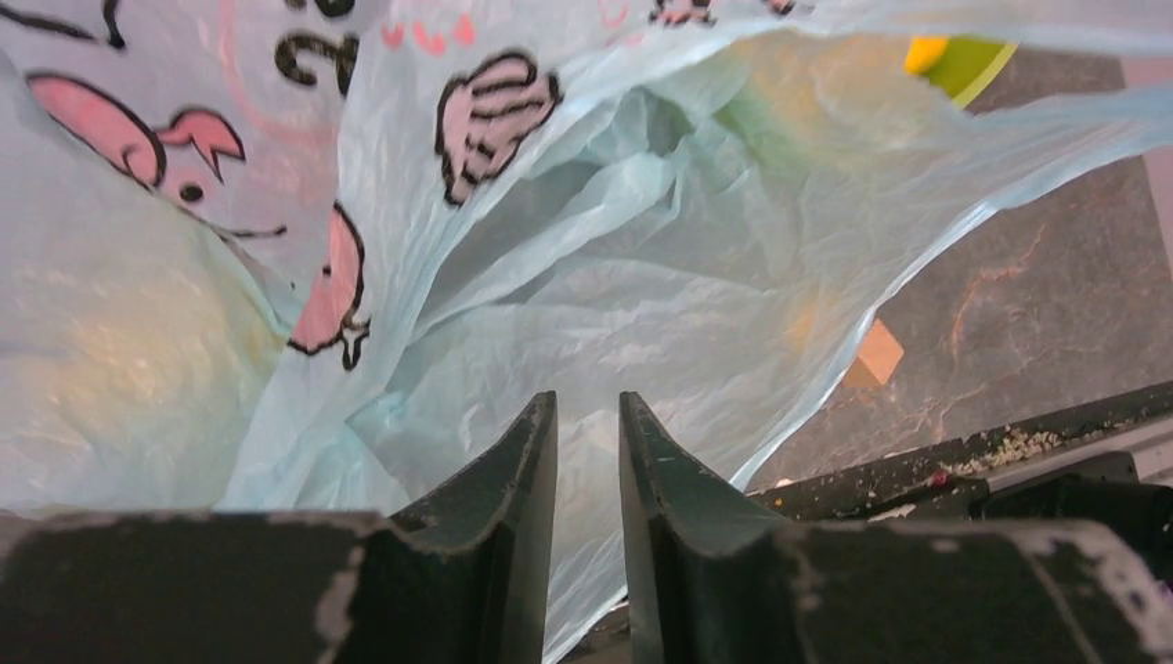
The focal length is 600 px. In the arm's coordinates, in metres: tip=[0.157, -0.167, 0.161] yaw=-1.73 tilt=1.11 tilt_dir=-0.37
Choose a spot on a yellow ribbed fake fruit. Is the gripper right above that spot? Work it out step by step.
Yellow ribbed fake fruit: at (930, 54)
Spot straight below the gripper: (495, 423)
Error right in the picture ≈ 0.279 m
Error up in the picture ≈ 0.241 m
Picture right, in the arm's axes = (cos(yaw), sin(yaw)) = (cos(-1.73), sin(-1.73)) = (-0.159, -0.987)
Picture up, in the arm's axes = (-sin(yaw), cos(yaw)) = (0.987, -0.159)
Move = error right × picture right + error up × picture up = 0.279 × (-0.159, -0.987) + 0.241 × (0.987, -0.159) = (0.194, -0.314) m
Target = tip + move = (0.157, -0.167) + (0.194, -0.314) = (0.351, -0.481) m
Distance to move = √(0.194² + (-0.314)²) = 0.369 m
Lined up (within 0.02 m)? 0.369 ≥ 0.02, so no
